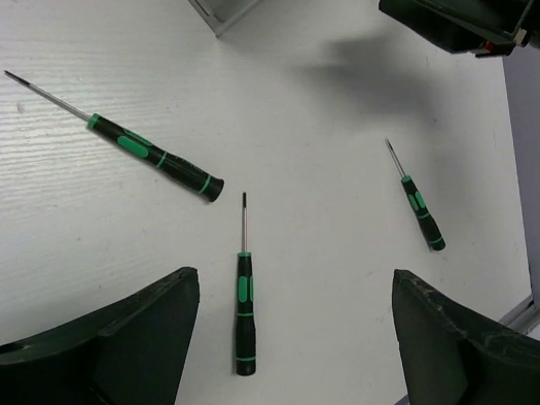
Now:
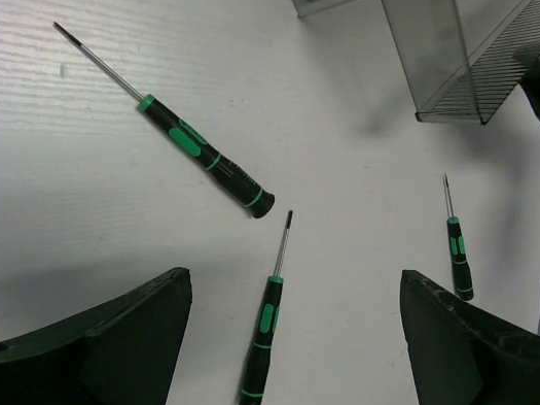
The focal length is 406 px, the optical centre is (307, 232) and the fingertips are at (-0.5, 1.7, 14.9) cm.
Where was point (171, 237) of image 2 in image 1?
[140, 231]
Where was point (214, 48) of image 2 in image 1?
[142, 69]
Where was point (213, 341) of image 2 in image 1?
[199, 316]
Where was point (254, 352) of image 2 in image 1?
[239, 322]
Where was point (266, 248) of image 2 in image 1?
[228, 228]
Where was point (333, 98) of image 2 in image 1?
[259, 91]
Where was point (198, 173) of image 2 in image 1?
[151, 172]
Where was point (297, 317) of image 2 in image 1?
[273, 286]
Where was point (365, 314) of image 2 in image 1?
[340, 276]
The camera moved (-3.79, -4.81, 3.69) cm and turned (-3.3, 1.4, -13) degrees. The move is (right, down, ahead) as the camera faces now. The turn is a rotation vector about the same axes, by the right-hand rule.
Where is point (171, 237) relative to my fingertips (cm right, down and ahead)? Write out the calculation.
In image 1: (140, 231)
Lens distortion: small
Without the rotation = (140, 231) rotated by (3.3, -1.4, 13) degrees = (135, 168)
Parallax in y = 168 - 237 = -69 px
Pixels from centre = 168 - 232 = -64 px
Depth = (focal length * move down - pixels from centre * move ahead) / parallax = (406 * (-4.81) - (-64) * 3.69) / (-69) = (-1952.86 - (-236.16)) / (-69) = -1716.7 / (-69) = 24.9 cm
Right of the camera = (x - centre x) * depth / focal length = (171 - 307) * 24.9 / 406 = -8.3 cm
Down from the camera = (y - centre y) * depth / focal length = (237 - 232) * 24.9 / 406 = 0.3 cm
From the fingertips = (right, down, depth) - fingertips = (-8.3, 0.3, 24.9) - (-0.5, 1.7, 14.9) = (-7.8, -1.4, 10.0) cm
Between the fingers? no
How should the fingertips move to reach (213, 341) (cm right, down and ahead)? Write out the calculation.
In image 1: (199, 316)
Lens distortion: small
Without the rotation = (199, 316) rotated by (3.3, -1.4, 13) degrees = (176, 265)
Parallax in y = 265 - 341 = -76 px
Pixels from centre = 265 - 232 = 33 px
Depth = (focal length * move down - pixels from centre * move ahead) / parallax = (406 * (-4.81) - 33 * 3.69) / (-76) = (-1952.86 - 121.77) / (-76) = -2074.63 / (-76) = 27.3 cm
Right of the camera = (x - centre x) * depth / focal length = (213 - 307) * 27.3 / 406 = -6.3 cm
Down from the camera = (y - centre y) * depth / focal length = (341 - 232) * 27.3 / 406 = 7.3 cm
From the fingertips = (right, down, depth) - fingertips = (-6.3, 7.3, 27.3) - (-0.5, 1.7, 14.9) = (-5.8, 5.6, 12.4) cm
Between the fingers? no
